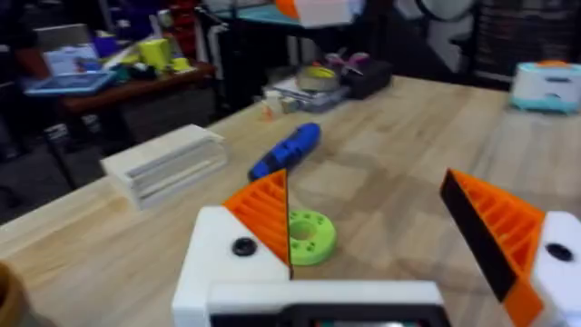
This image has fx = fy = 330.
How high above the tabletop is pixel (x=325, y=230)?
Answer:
Its height is 0.7 inches.
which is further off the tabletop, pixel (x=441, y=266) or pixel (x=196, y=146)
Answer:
Pixel (x=196, y=146) is higher.
